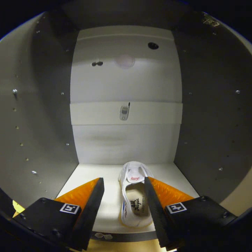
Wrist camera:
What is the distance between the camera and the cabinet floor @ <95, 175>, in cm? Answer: The camera is 30.6 centimeters from the cabinet floor @ <95, 175>.
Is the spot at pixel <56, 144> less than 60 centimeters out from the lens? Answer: yes
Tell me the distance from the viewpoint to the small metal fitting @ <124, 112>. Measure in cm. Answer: Its depth is about 32.4 centimeters.
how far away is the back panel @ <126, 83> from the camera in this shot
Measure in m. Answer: The camera is 0.306 meters from the back panel @ <126, 83>.
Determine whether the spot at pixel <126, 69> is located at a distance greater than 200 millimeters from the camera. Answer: yes
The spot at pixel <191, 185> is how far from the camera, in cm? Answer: It's 24.0 centimeters away.
